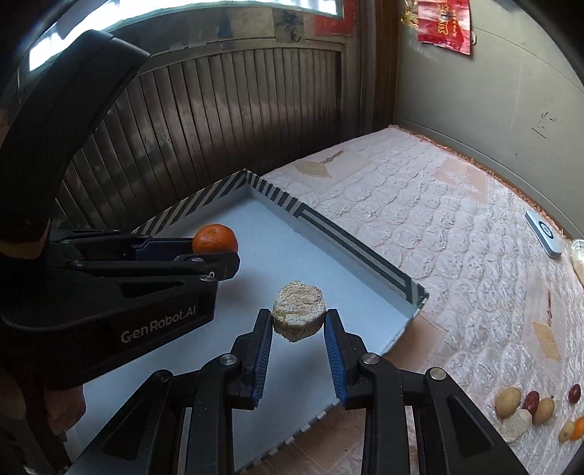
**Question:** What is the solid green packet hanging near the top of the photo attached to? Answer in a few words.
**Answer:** The packet is red, not green.

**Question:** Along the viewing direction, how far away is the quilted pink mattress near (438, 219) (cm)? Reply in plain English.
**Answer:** About 22.4 cm.

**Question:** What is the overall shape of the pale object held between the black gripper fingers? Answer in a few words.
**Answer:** Roughly round

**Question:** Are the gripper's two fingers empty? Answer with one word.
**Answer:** No

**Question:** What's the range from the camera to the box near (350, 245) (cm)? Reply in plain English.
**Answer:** 16.6 cm or so.

